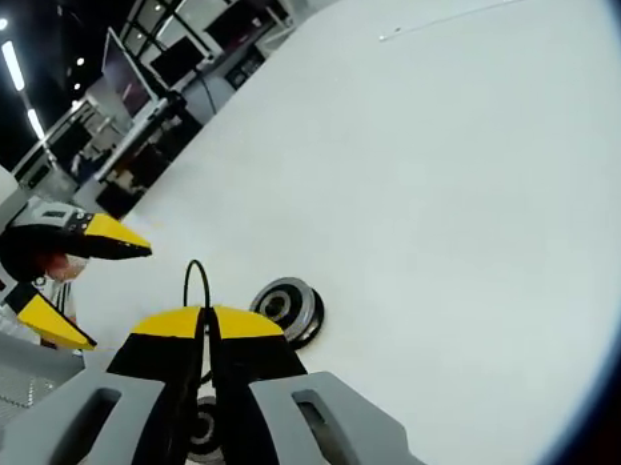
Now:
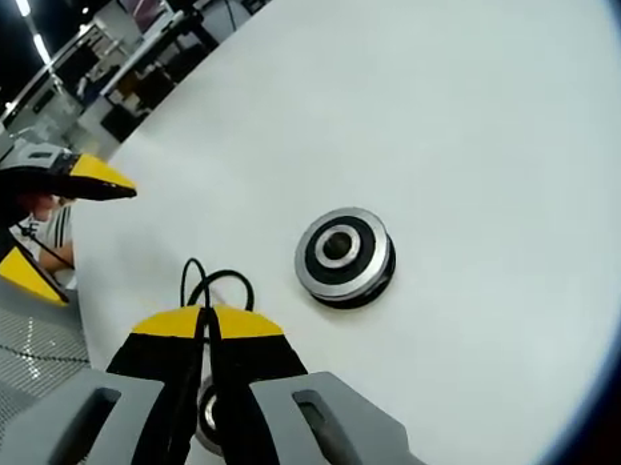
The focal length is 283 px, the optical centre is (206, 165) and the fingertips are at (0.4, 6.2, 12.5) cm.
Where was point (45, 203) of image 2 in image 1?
[60, 261]
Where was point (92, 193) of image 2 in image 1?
[107, 253]
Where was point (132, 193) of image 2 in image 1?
[147, 252]
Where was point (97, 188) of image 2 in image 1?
[112, 247]
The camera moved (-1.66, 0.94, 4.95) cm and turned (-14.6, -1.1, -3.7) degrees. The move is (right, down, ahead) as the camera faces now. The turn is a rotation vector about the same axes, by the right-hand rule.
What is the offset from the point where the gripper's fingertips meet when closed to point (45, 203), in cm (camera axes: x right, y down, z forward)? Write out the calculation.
Same point in image 1: (60, 261)
Lens distortion: too large to triangulate
Depth ≈ 21.7 cm
Right of the camera ≈ -14.0 cm
Down from the camera ≈ 3.3 cm
Offset = (right, down, depth) − fingertips = (-14.0, 3.3, 21.7) − (0.4, 6.2, 12.5) = (-14.4, -2.9, 9.2) cm
If I closed now, would that point be between the fingertips? no
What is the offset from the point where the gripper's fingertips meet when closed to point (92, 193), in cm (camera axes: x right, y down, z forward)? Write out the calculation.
Same point in image 1: (107, 253)
Lens distortion: too large to triangulate
Depth ≈ 17.7 cm
Right of the camera ≈ -7.6 cm
Down from the camera ≈ 1.9 cm
Offset = (right, down, depth) − fingertips = (-7.6, 1.9, 17.7) − (0.4, 6.2, 12.5) = (-8.0, -4.3, 5.2) cm
If I closed now, would that point be between the fingertips? no
